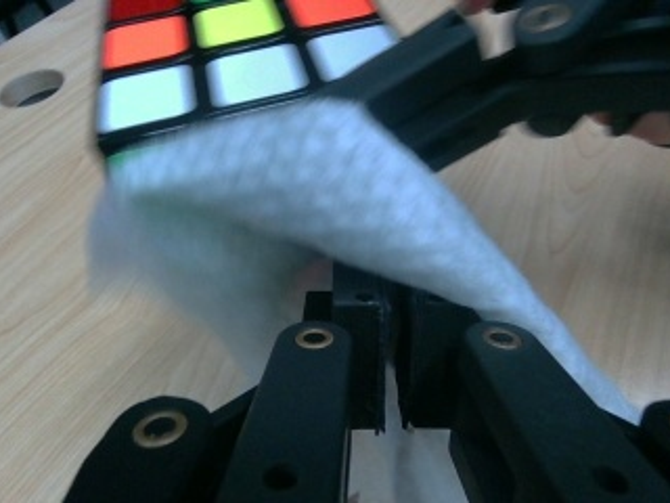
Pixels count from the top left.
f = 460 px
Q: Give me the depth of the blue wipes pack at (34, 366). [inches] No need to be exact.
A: blue wipes pack not found
Q: Does the photo show a cube? Write 1 for yes and 0 for no.
A: 1
Q: From where this photo was taken, how far away is the spot at pixel (331, 348) in inches? No need to be exact.
A: 3 inches
Q: What depth would a depth sensor at the camera report for the spot at pixel (593, 325) in inches? No need to be exact.
A: 8 inches
Q: Is there a wipe in this image? Write 1 for yes and 0 for no.
A: 1
